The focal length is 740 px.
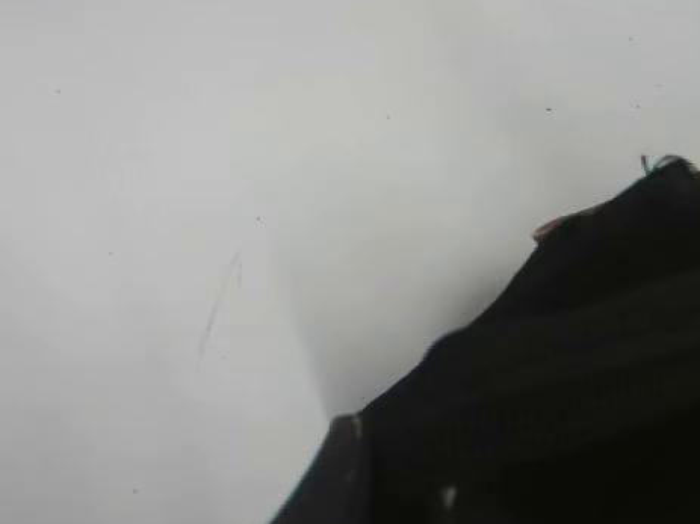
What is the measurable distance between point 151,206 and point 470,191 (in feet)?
0.458

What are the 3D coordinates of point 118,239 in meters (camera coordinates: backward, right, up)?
(-0.292, -0.089, 0.009)

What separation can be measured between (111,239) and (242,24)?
0.448 feet

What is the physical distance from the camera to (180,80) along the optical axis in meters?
0.340

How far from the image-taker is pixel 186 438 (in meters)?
0.256

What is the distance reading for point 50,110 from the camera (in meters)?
0.318

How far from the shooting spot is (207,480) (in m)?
0.249

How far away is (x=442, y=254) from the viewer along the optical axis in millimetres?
316

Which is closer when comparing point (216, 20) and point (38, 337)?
point (38, 337)

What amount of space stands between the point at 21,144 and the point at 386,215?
150mm

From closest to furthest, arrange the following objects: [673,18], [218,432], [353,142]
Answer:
[218,432], [353,142], [673,18]

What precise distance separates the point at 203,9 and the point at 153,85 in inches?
2.19

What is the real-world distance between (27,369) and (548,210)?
0.738 ft

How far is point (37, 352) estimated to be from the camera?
0.263 m

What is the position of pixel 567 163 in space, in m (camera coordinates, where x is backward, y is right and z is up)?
(-0.358, 0.106, 0.048)

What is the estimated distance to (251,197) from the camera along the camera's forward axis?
1.032 ft

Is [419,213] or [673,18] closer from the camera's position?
[419,213]

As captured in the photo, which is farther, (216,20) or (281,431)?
(216,20)

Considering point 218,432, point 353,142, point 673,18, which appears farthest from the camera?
point 673,18

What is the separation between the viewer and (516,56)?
1.289 ft

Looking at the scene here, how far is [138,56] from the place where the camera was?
342mm

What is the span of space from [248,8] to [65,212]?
0.145 m

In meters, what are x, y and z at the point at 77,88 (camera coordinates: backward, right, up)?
(-0.327, -0.116, 0.074)
